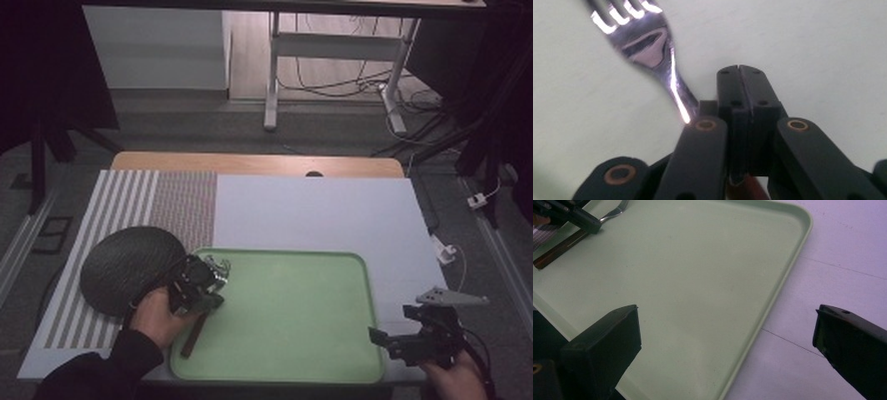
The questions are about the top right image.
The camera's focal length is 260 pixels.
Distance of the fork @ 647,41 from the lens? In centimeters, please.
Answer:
Roughly 10.7 centimeters from the viewpoint.
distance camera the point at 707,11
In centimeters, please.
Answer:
It's about 11.1 centimeters away.
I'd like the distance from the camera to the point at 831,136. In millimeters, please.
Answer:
Looks like 110 millimeters.
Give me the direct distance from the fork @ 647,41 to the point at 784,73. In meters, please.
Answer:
Somewhere around 0.059 meters.
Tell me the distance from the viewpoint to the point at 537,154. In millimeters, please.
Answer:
Around 98 millimeters.
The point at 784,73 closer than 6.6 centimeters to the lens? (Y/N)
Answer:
N
